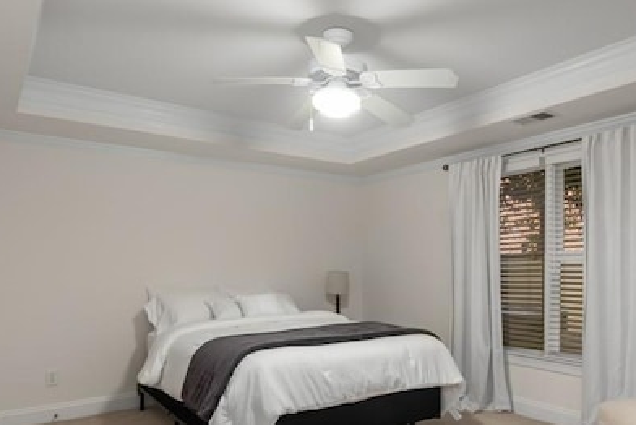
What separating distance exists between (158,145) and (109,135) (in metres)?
0.41

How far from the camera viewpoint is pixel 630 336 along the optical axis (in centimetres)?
326

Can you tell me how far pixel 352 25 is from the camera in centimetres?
286

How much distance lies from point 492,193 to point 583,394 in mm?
1745

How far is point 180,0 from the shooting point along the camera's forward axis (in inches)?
106

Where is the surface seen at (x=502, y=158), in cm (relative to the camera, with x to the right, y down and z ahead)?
(156, -45, 436)

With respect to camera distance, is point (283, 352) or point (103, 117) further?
point (103, 117)

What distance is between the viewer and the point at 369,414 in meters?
3.27

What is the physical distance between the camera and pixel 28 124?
402cm

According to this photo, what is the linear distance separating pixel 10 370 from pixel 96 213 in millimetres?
1370

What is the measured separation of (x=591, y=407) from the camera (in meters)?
3.41

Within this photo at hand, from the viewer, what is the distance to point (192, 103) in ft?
14.1

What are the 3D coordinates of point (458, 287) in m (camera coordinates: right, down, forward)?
(1.26, 0.68, 4.54)

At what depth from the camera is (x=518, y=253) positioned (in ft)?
14.0

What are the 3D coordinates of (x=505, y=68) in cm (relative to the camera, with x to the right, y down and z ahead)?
(123, -93, 343)

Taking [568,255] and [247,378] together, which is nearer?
[247,378]

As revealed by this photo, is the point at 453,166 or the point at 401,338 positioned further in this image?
the point at 453,166

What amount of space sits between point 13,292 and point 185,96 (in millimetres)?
2001

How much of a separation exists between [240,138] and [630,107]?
9.97ft

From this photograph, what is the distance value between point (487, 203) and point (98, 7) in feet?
10.3

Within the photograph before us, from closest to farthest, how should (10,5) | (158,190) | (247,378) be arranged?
(10,5), (247,378), (158,190)

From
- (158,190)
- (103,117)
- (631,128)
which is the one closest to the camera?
(631,128)

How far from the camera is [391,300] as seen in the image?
17.9 feet
